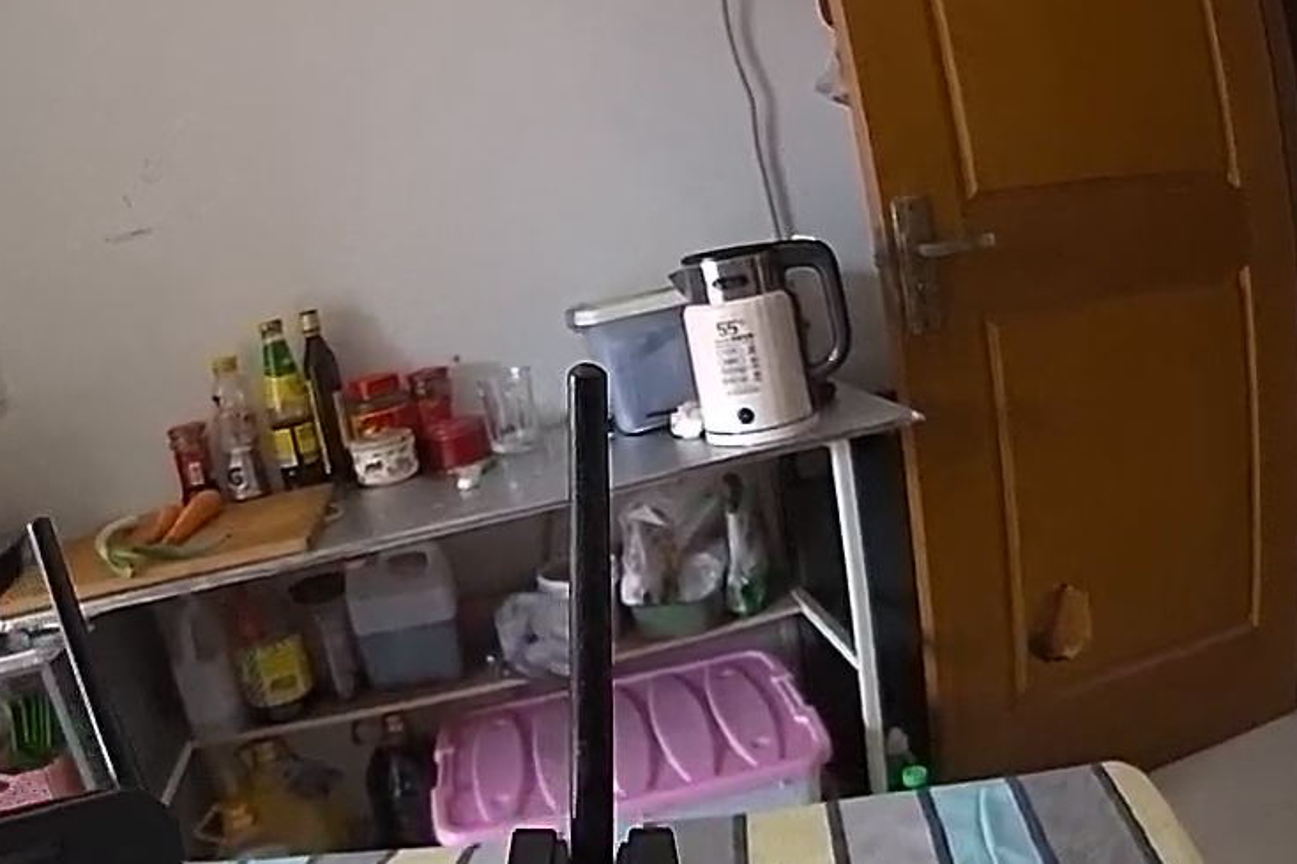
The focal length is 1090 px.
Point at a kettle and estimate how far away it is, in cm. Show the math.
Location: (758, 373)
Edge pixels: (750, 244), (789, 431)
Apparent span = √((789 - 750)² + (431 - 244)²) = 191 px
Physical span ≈ 23.5 cm
Depth = focal length × physical span / apparent span = 1090 × 23.5 / 191 = 134.1 cm
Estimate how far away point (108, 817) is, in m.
0.152
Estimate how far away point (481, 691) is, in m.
1.638
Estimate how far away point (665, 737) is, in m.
1.525
